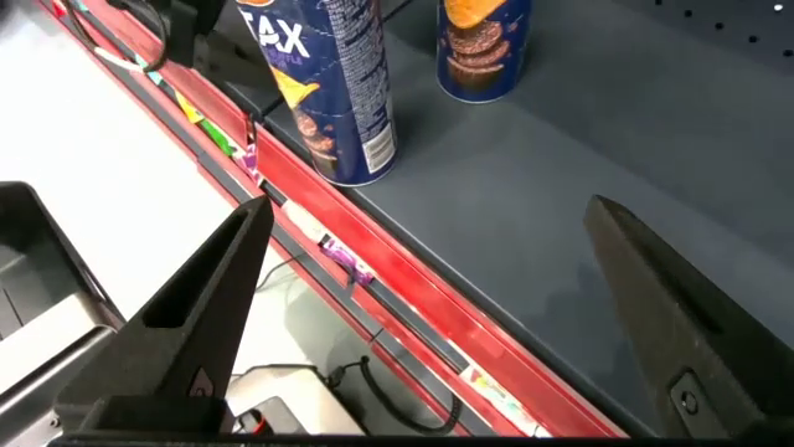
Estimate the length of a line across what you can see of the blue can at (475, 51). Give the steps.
True size ≈ 6.1 cm
Opposite edges: (437, 51), (524, 51)
Apparent size = 524 − 437 = 87 px
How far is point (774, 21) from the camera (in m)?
0.294
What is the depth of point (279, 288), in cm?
121.7
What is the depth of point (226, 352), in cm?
9.7
